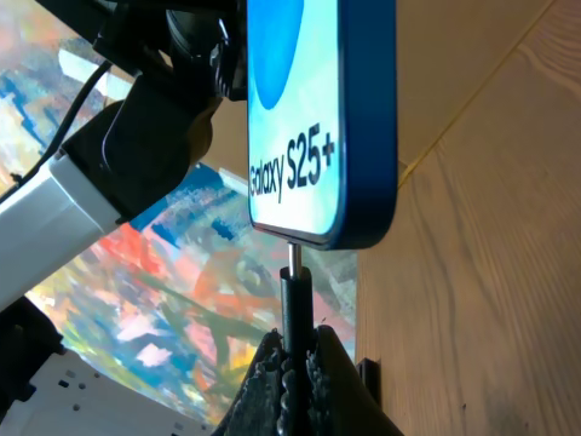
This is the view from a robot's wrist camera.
- Give me the direct distance from the surface at 303,371 to the surface at 525,167.
(A) 238 centimeters
(B) 81 centimeters
(C) 139 centimeters
(D) 47 centimeters
- (D) 47 centimeters
- Report the point-to-point distance between the surface at 285,122 and the surface at 102,291.
(A) 59 centimeters
(B) 249 centimeters
(C) 513 centimeters
(D) 121 centimeters
- (D) 121 centimeters
- The surface at 439,145 and the surface at 525,167: which of them is farther from the lens?
(A) the surface at 525,167
(B) the surface at 439,145
- (B) the surface at 439,145
- I need to know which is nearer the camera, the surface at 95,258 or the surface at 303,371.
(A) the surface at 303,371
(B) the surface at 95,258
- (A) the surface at 303,371
- Which is farther from the spot the photo was taken from, the surface at 102,291 or the surface at 285,122?
(A) the surface at 102,291
(B) the surface at 285,122
- (A) the surface at 102,291
- How far away does the surface at 476,91 sit from the point where this was shot?
(A) 67 centimeters
(B) 130 centimeters
- (A) 67 centimeters
- how far away is the surface at 95,258 from the surface at 439,145
(A) 157 centimeters
(B) 91 centimeters
- (B) 91 centimeters
